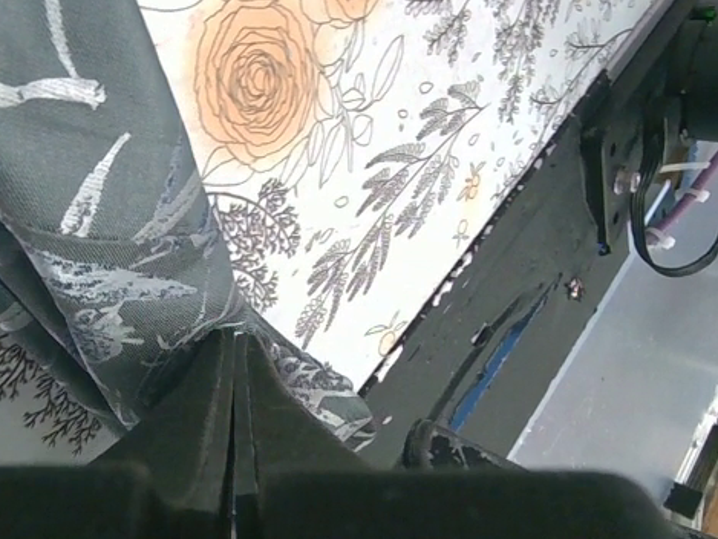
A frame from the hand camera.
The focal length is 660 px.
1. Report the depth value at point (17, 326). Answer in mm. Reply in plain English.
Point (17, 326) appears at a camera distance of 113 millimetres.
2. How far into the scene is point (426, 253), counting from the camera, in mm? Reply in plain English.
From the lens, point (426, 253) is about 228 millimetres away.
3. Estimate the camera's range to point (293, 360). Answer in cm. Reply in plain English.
Seen from the camera, point (293, 360) lies at a depth of 15 centimetres.
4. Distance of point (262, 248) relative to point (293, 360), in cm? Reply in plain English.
A straight line from point (293, 360) to point (262, 248) would be 3 centimetres long.
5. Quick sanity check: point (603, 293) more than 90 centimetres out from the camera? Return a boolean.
false
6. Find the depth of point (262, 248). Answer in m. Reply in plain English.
Point (262, 248) is at a depth of 0.16 metres.
